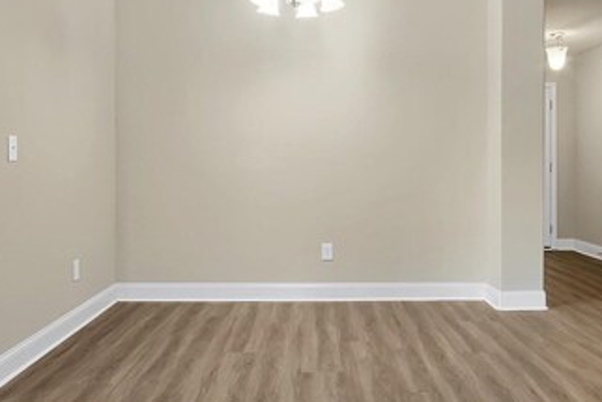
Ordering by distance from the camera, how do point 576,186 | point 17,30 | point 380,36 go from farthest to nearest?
point 576,186
point 380,36
point 17,30

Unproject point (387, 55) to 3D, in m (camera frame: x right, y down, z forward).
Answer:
(0.70, -1.18, 4.26)

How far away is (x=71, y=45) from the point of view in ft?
11.5

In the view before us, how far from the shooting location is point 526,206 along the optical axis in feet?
13.1

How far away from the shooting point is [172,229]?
14.4ft

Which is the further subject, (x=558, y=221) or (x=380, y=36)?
(x=558, y=221)

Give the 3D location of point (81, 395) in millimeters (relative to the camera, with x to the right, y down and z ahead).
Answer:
(-1024, 901, 2635)

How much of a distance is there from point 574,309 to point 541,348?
3.45 ft

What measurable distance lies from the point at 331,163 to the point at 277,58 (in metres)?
0.94

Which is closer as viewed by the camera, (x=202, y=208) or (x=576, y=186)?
(x=202, y=208)

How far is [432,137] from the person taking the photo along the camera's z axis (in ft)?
14.1

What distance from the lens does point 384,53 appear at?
4254 mm

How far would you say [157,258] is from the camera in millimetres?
4401

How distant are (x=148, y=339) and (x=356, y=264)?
1.71 meters

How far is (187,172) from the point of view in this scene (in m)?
4.35

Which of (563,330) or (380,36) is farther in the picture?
(380,36)

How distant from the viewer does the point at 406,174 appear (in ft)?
14.2

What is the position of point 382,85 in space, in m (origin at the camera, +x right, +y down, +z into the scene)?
(0.66, -0.94, 4.28)

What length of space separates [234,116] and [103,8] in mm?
1257

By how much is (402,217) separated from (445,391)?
1893mm

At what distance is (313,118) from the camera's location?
4297 mm

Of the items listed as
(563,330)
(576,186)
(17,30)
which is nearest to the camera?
(17,30)

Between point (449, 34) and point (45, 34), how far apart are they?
2921mm
